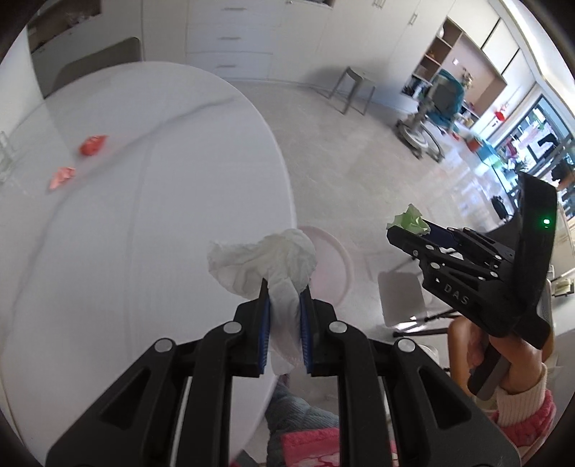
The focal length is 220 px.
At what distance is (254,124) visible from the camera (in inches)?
15.60

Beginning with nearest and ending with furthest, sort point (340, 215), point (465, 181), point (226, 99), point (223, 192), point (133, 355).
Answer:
point (133, 355) < point (223, 192) < point (226, 99) < point (340, 215) < point (465, 181)

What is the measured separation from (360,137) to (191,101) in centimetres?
169.8

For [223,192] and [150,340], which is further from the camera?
[223,192]

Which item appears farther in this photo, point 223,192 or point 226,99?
point 226,99

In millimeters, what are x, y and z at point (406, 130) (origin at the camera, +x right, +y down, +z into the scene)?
(1281, -1088, 1866)

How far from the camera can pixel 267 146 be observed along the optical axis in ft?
1.23

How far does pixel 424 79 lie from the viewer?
5.968 feet

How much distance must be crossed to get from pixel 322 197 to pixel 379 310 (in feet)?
2.43

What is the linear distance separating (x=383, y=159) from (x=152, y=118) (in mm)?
1781

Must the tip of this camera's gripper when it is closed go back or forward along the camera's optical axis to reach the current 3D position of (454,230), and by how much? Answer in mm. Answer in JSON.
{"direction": "forward", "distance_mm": 41}

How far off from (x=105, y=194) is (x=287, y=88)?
211.0 cm

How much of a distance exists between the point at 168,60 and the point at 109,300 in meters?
2.15

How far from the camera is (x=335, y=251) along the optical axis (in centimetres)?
61.7

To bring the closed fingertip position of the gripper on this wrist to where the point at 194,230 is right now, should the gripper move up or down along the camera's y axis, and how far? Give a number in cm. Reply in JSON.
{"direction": "up", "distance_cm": 4.1}

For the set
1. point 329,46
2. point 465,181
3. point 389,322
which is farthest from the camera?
point 465,181

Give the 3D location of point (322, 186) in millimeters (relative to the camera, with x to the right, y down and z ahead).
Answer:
(250, -306, 1364)

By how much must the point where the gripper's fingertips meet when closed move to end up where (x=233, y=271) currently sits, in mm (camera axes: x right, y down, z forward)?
(-32, -11, 8)

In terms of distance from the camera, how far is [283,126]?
1544 mm

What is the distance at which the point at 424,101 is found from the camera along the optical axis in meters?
1.49

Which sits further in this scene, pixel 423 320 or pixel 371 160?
pixel 371 160

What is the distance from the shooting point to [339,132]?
66.27 inches

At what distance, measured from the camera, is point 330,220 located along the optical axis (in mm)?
1264

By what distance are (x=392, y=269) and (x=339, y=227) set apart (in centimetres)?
42.8

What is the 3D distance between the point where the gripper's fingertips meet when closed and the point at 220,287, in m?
0.15

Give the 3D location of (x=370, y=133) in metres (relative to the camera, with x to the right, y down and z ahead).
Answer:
(0.824, -0.957, 1.819)

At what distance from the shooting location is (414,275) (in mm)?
1258
